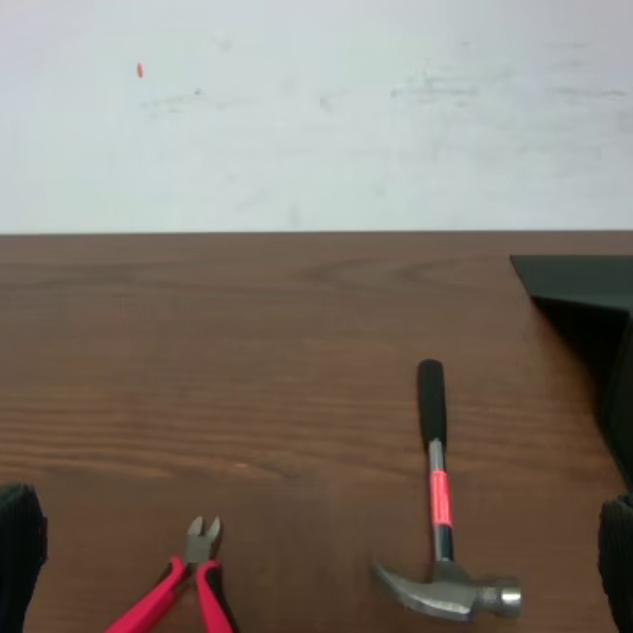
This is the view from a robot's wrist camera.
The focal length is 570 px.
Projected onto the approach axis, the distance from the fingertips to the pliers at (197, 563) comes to 117mm.
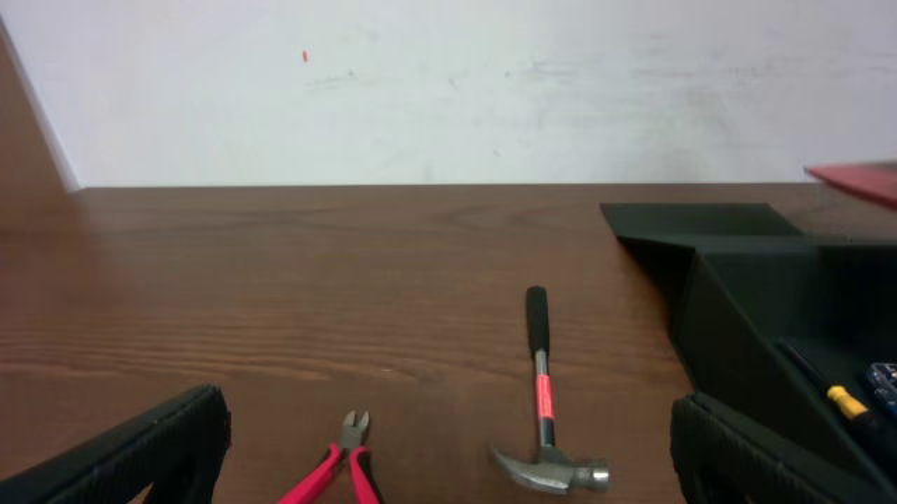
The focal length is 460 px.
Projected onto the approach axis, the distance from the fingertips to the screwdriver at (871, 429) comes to 119mm.
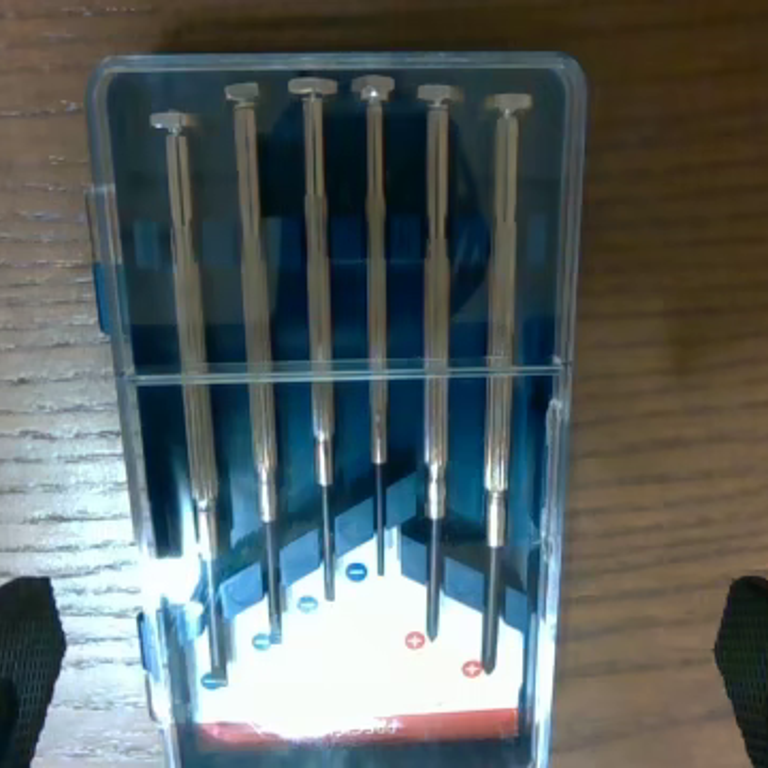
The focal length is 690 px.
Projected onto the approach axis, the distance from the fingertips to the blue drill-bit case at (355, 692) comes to 24mm.
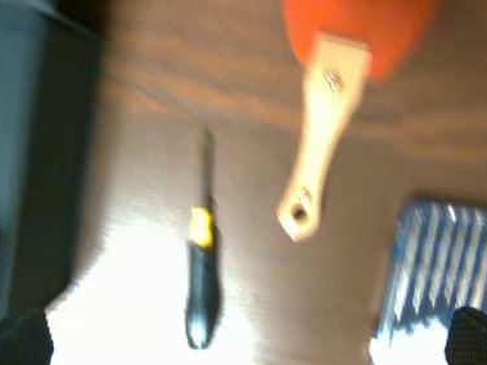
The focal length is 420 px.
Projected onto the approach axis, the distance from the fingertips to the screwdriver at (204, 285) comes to 156mm.
